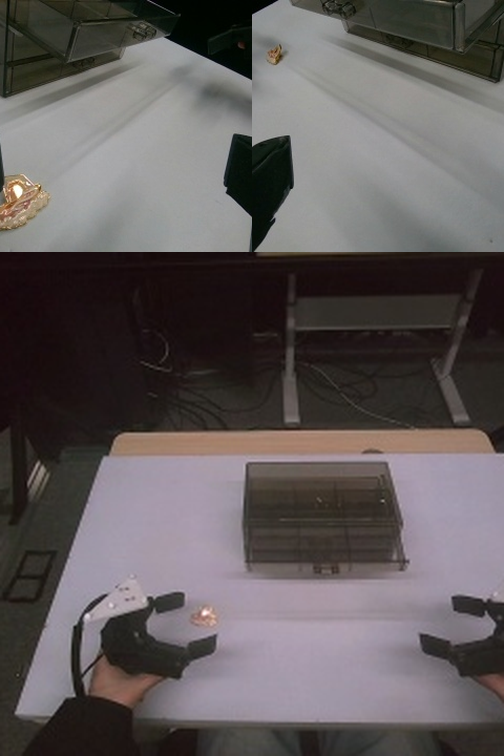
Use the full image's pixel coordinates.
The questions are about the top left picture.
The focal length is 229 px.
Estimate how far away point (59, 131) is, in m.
0.219
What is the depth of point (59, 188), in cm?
17.2
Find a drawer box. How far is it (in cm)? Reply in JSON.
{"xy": [44, 36], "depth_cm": 17.2}
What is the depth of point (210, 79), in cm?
45.7
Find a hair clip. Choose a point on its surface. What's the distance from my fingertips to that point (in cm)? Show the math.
Where the fingertips would meet: at (112, 141), depth ≈ 11.4 cm
Hair clip: at (20, 204), depth ≈ 14.6 cm
Forward = object depth - fingertip depth = 14.6 - 11.4 = 3.2 cm
Right of the fingertips ≈ -5.7 cm
Down from the fingertips ≈ 4.3 cm
Straight-line distance = √(forward² + right² + down²) = √(3.2² + (-5.7)² + 4.3²) = 7.8 cm
